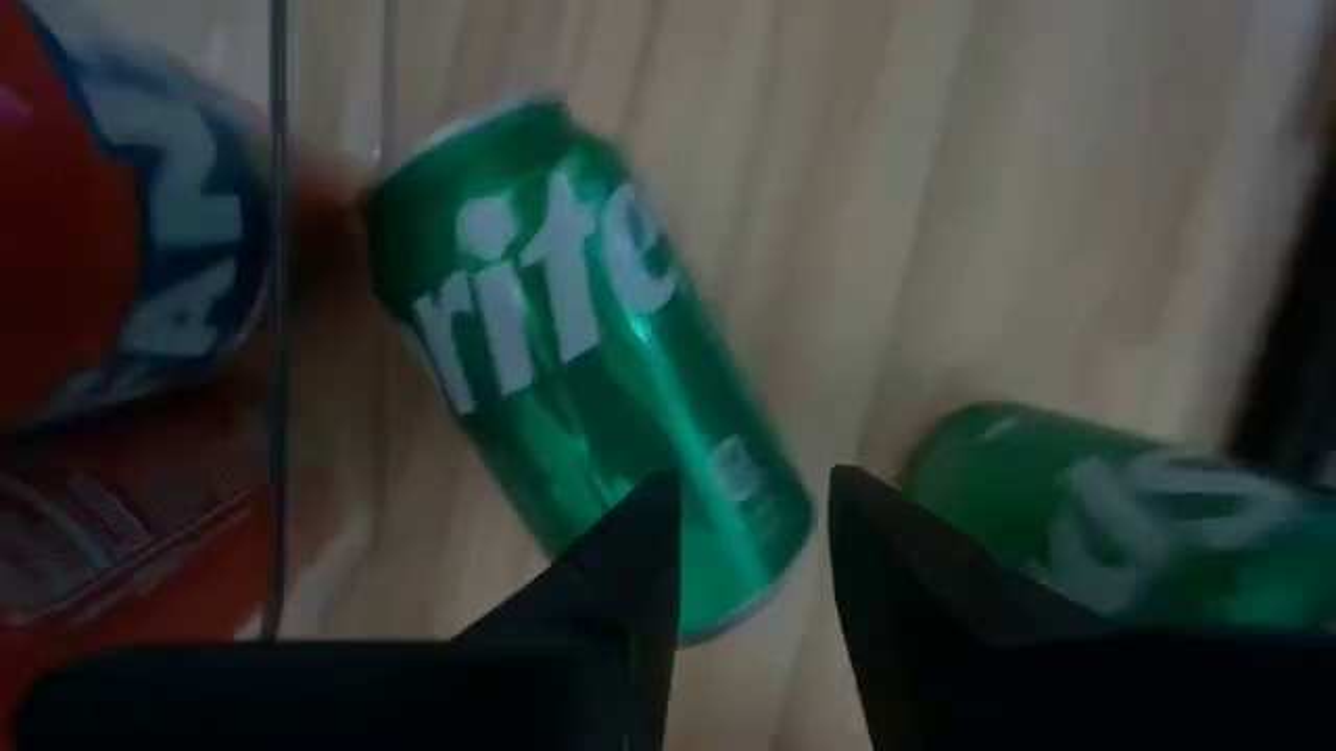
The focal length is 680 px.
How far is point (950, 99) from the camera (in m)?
0.203
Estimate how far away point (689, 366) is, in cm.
14.3
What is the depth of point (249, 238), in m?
0.113
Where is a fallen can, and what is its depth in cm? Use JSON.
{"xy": [585, 357], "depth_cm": 13.3}
